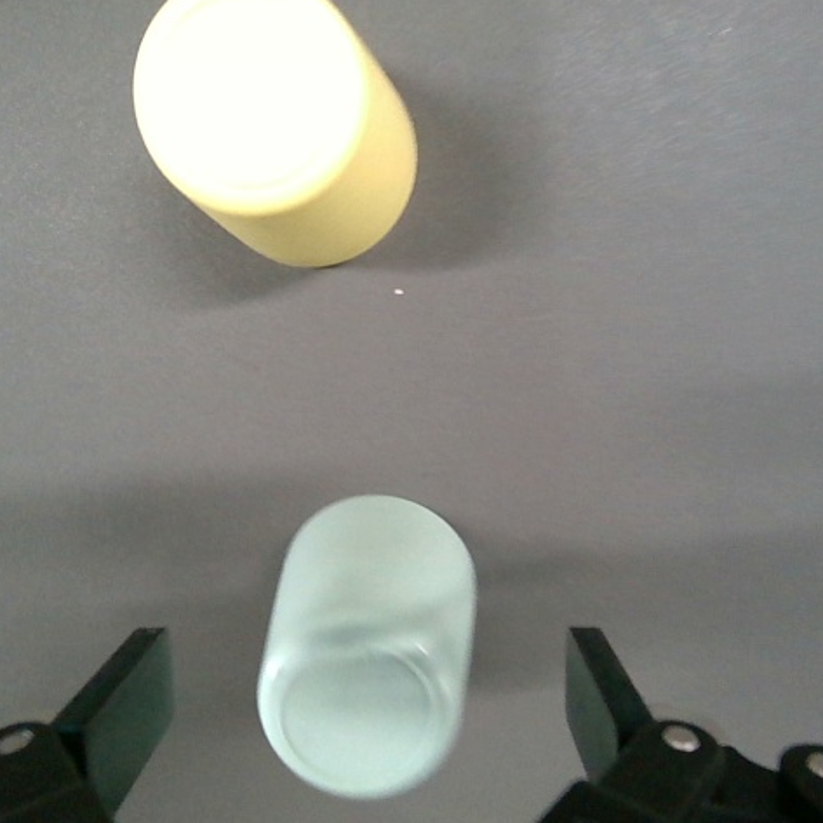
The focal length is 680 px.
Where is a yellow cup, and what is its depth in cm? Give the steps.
Location: (268, 115)
Opposite edges: (193, 201), (358, 36)
Apparent size = √((358 − 193)² + (201 − 36)²) = 233 px
Real size ≈ 5.5 cm
Depth = focal length × real size ÷ apparent size = 680 × 5.5 ÷ 233 = 16.1 cm
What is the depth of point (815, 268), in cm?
24.2
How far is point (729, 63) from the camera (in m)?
0.231
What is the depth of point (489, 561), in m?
0.263
